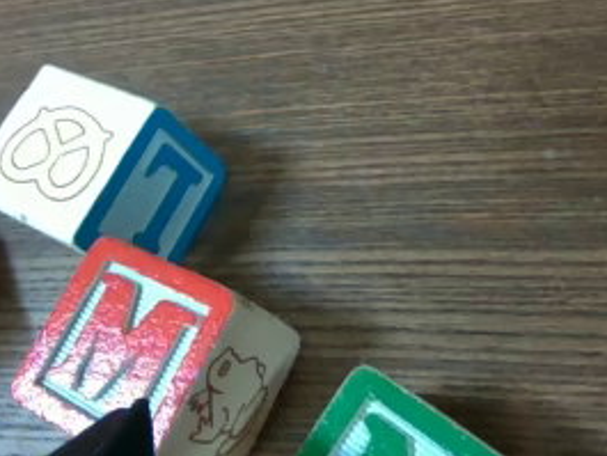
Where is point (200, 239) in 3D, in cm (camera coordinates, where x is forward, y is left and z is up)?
(16.0, 2.1, -0.2)

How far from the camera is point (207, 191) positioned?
15.8cm

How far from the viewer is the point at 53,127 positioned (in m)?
0.143

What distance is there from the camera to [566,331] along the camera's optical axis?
128 mm

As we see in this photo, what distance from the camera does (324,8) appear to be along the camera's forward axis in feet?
0.562

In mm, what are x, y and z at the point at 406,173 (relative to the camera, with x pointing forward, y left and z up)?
(149, -21, 11)

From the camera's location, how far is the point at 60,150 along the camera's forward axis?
0.459 ft

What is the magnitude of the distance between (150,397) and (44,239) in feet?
0.232

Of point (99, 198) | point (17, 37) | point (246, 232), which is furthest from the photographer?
point (17, 37)

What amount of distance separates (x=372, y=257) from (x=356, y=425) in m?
0.046

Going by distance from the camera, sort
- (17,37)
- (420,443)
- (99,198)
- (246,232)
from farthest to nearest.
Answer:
(17,37)
(246,232)
(99,198)
(420,443)

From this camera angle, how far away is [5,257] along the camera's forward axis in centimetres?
17.6

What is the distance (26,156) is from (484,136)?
0.286 ft

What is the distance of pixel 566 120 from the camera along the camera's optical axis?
0.141m

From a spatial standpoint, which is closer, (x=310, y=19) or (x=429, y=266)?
(x=429, y=266)

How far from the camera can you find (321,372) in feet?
0.462

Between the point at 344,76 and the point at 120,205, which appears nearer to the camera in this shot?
the point at 120,205

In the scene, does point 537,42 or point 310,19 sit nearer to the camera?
point 537,42

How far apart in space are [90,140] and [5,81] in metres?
0.074

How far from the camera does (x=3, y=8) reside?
20.9 centimetres

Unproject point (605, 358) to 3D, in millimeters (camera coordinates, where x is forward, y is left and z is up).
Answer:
(124, -52, -22)

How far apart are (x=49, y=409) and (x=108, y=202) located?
0.116 feet

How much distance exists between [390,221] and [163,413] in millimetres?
57
